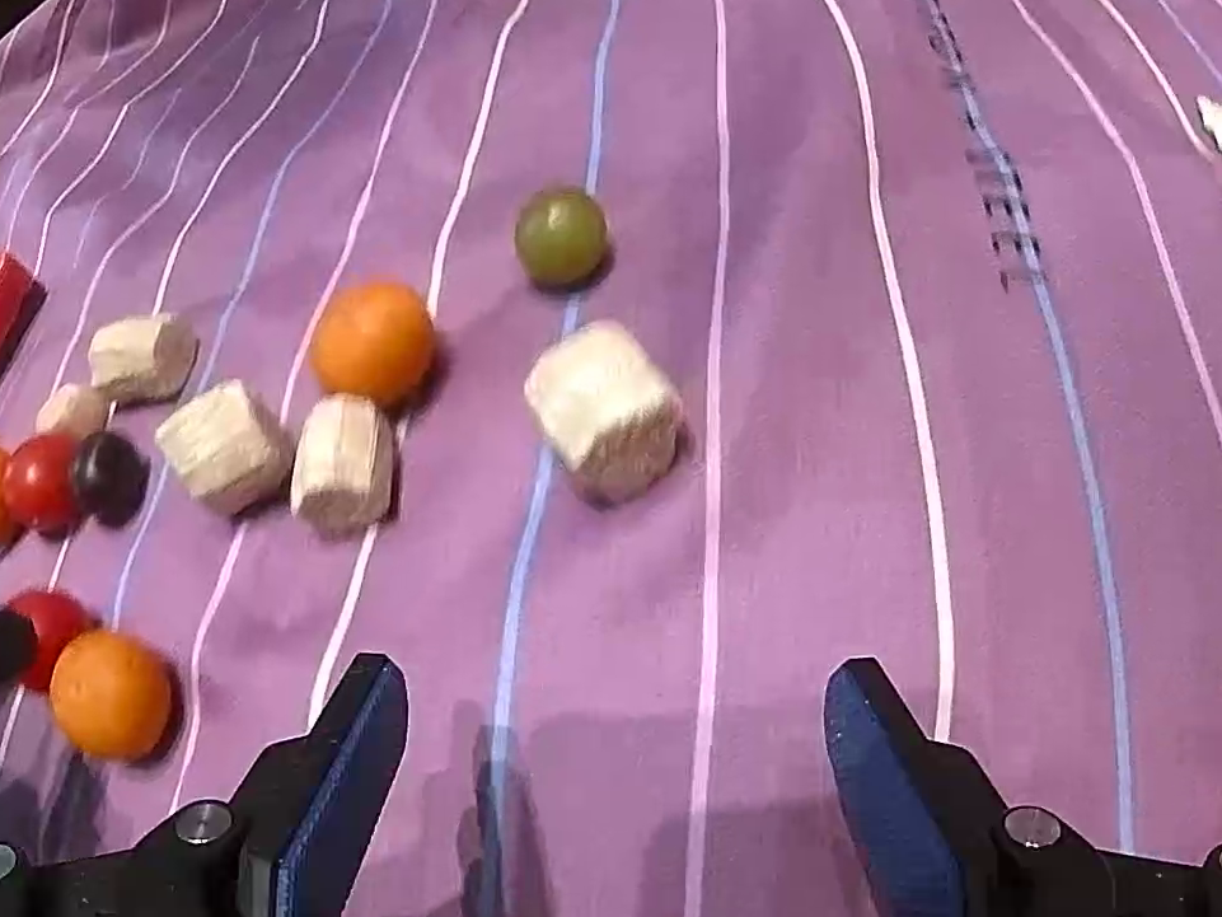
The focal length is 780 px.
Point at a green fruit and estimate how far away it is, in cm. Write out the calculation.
Location: (563, 237)
Opposite edges: (515, 237), (608, 237)
Span in the image = 608 - 515 = 93 px
Actual span ≈ 2.5 cm
Depth = focal length × actual span / span in the image = 780 × 2.5 / 93 = 21.0 cm
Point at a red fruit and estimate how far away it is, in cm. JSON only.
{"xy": [41, 500], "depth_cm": 20.2}
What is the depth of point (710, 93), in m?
0.240
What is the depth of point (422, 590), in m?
0.176
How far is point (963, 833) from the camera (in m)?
0.071
